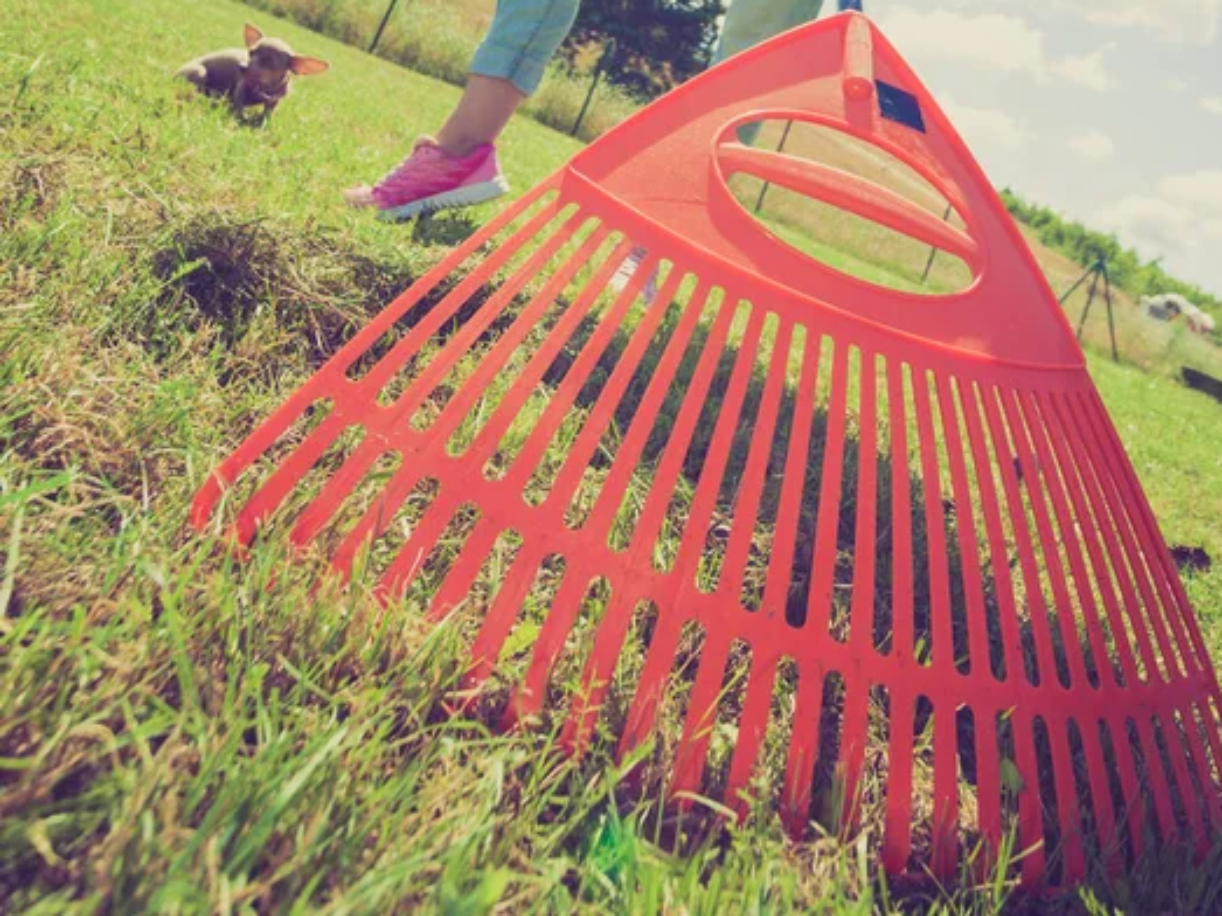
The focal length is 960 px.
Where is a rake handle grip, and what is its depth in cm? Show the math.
Position in the image: (849, 197)
Opposite edges: (720, 146), (980, 248)
Size in pixels = sqrt((980 - 720)^2 + (248 - 146)^2) = 279 px
Real size ≈ 15.1 cm
Distance = focal length * real size / size in pixels = 960 * 15.1 / 279 = 52.0 cm
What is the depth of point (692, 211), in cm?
45.3
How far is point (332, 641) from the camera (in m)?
0.340
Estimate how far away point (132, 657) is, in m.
0.304
